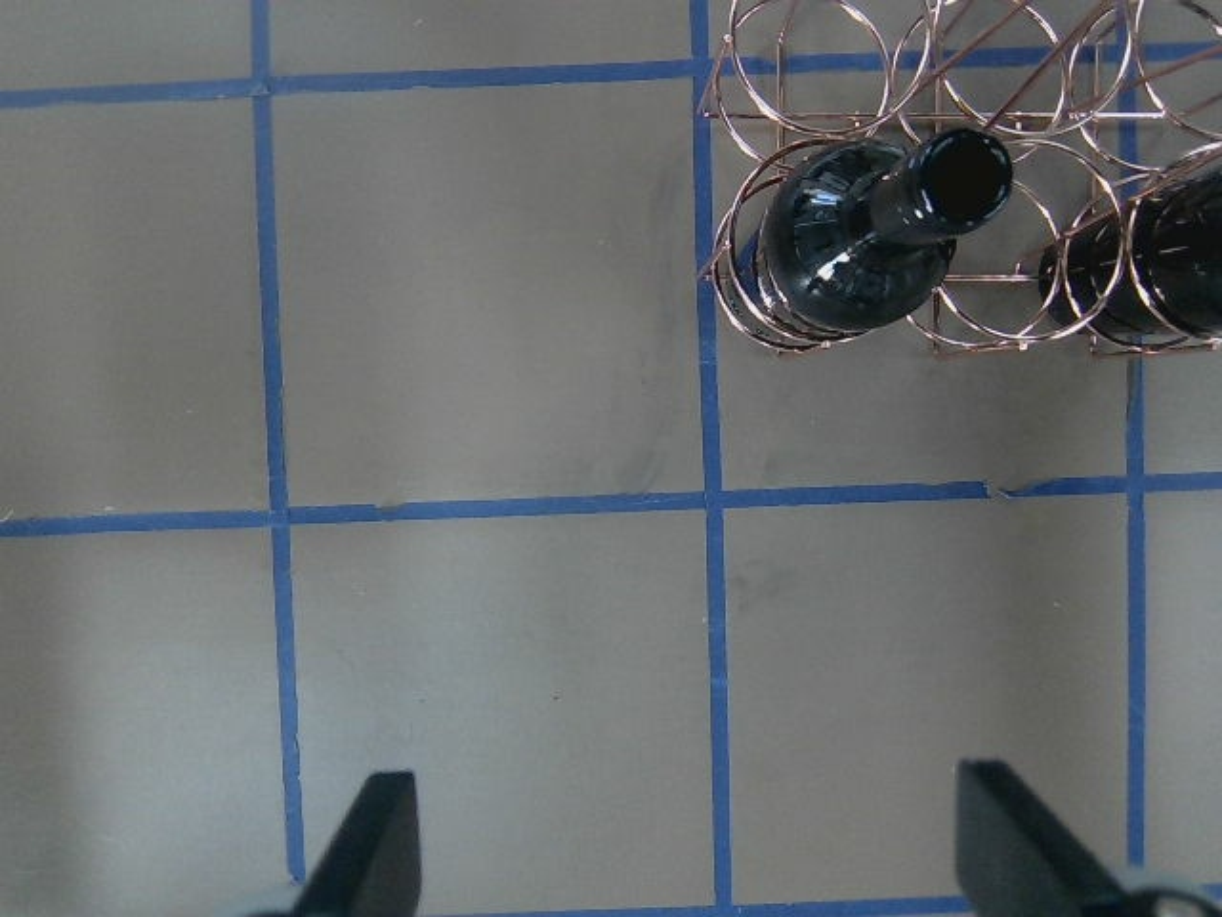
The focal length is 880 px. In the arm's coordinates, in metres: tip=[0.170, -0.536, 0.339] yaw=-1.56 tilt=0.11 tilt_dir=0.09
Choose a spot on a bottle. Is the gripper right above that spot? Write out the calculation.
Bottle: at (862, 241)
Spot straight below the gripper: (644, 570)
Error right in the picture ≈ 0.073 m
Error up in the picture ≈ 0.134 m
Picture right, in the arm's axes = (cos(yaw), sin(yaw)) = (cos(-1.56), sin(-1.56)) = (0.011, -1.000)
Picture up, in the arm's axes = (-sin(yaw), cos(yaw)) = (1.000, 0.011)
Move = error right × picture right + error up × picture up = 0.073 × (0.011, -1.000) + 0.134 × (1.000, 0.011) = (0.135, -0.072) m
Goal = tip + move = (0.170, -0.536) + (0.135, -0.072) = (0.305, -0.608) m
Distance to move = √(0.135² + (-0.072)²) = 0.153 m
Lined up (within 0.02 m)? 0.153 ≥ 0.02, so no
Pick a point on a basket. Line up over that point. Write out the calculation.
Basket: at (1011, 306)
Spot straight below the gripper: (644, 570)
Error right in the picture ≈ 0.207 m
Error up in the picture ≈ 0.144 m
Picture right, in the arm's axes = (cos(yaw), sin(yaw)) = (cos(-1.56), sin(-1.56)) = (0.011, -1.000)
Picture up, in the arm's axes = (-sin(yaw), cos(yaw)) = (1.000, 0.011)
Move = error right × picture right + error up × picture up = 0.207 × (0.011, -1.000) + 0.144 × (1.000, 0.011) = (0.146, -0.205) m
Goal = tip + move = (0.170, -0.536) + (0.146, -0.205) = (0.316, -0.741) m
Distance to move = √(0.146² + (-0.205)²) = 0.252 m
Lined up already (within 0.02 m)? 0.252 ≥ 0.02, so no
